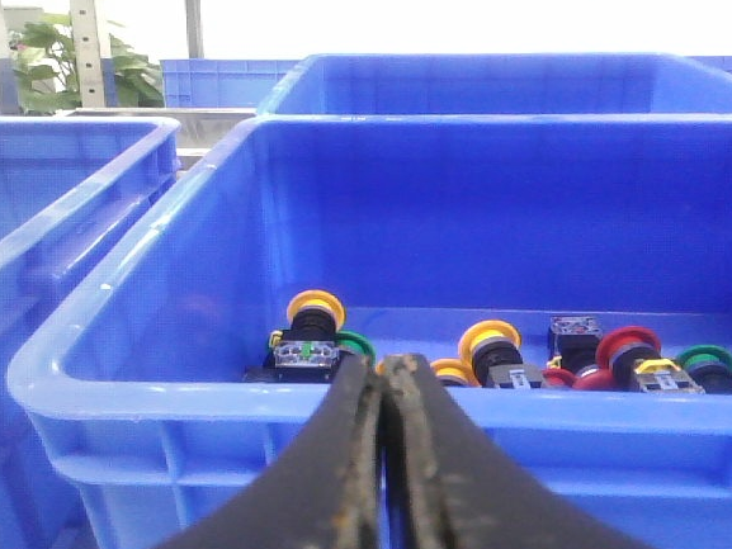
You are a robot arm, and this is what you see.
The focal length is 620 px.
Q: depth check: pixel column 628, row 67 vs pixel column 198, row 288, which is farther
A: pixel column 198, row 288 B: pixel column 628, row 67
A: B
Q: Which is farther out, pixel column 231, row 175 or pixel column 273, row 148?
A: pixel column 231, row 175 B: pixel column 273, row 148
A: B
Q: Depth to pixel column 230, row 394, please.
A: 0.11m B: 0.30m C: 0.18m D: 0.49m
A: C
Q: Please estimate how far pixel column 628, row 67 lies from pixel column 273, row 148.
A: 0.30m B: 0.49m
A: B
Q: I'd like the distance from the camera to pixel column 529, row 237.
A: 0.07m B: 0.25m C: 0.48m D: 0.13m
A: C
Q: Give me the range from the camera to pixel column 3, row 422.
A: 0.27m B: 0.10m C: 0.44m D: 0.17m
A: A
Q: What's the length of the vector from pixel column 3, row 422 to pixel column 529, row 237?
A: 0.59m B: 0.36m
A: B
